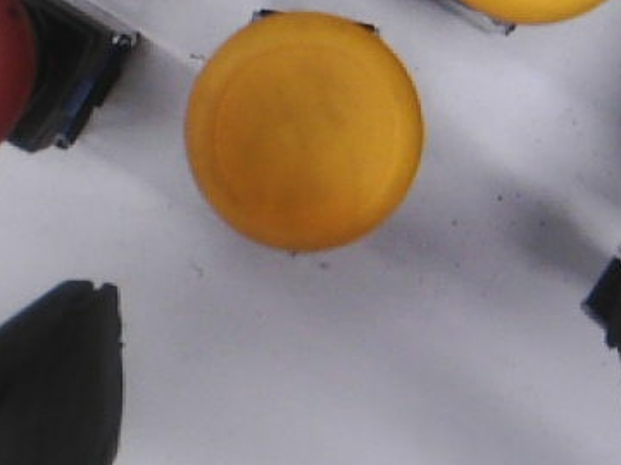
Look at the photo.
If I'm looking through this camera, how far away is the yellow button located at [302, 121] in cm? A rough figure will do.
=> 13
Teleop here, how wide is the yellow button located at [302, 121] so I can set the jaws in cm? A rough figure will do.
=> 4
